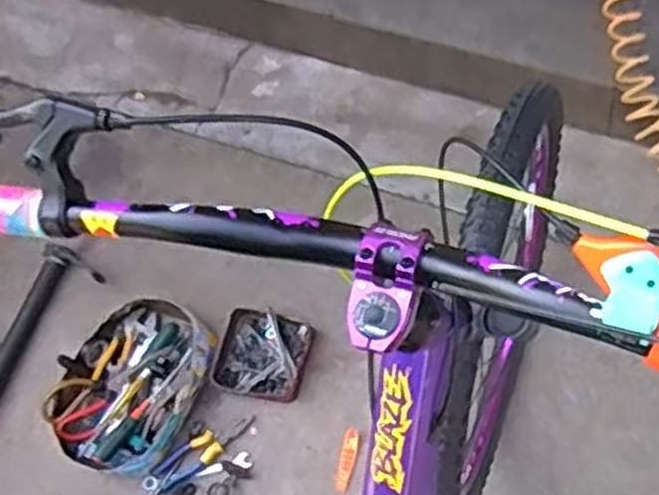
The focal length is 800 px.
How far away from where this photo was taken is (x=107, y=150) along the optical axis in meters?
1.781

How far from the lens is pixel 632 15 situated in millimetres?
1401

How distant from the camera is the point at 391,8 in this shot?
1.620m

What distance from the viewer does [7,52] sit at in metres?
1.989

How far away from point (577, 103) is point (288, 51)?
2.016 feet

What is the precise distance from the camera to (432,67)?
5.251ft

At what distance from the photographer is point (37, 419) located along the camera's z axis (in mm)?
1524

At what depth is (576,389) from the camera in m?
1.355

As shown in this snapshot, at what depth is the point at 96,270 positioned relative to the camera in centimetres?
164.0

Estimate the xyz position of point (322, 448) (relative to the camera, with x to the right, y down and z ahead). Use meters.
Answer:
(-0.007, 0.367, 1.466)

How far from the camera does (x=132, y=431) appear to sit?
4.888 ft

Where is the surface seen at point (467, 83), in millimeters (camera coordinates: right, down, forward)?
(282, -326, 1602)

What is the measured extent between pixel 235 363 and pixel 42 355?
33.8 cm

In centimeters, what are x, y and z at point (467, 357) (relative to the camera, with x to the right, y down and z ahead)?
(15.1, 11.9, 85.2)
